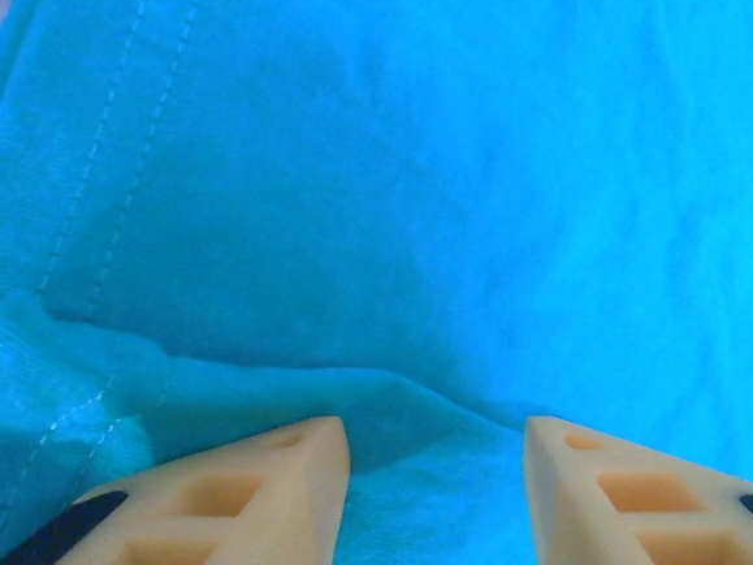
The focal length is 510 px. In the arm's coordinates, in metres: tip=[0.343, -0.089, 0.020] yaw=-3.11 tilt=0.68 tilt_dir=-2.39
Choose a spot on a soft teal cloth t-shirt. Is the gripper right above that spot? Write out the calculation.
Soft teal cloth t-shirt: at (432, 193)
Spot straight below the gripper: (425, 442)
Offset right in the picture ≈ 0.001 m
Offset up in the picture ≈ 0.046 m
Picture right, in the arm's axes = (cos(yaw), sin(yaw)) = (cos(-3.11), sin(-3.11)) = (-1.000, -0.032)
Picture up, in the arm's axes = (-sin(yaw), cos(yaw)) = (0.032, -1.000)
Move = offset right × picture right + offset up × picture up = 0.001 × (-1.000, -0.032) + 0.046 × (0.032, -1.000) = (0.000, -0.046) m
Target = tip + move = (0.343, -0.089) + (0.000, -0.046) = (0.343, -0.135) m
Length of the move = √(0.000² + (-0.046)²) = 0.046 m
Lined up (within 0.02 m)? 0.046 ≥ 0.02, so no
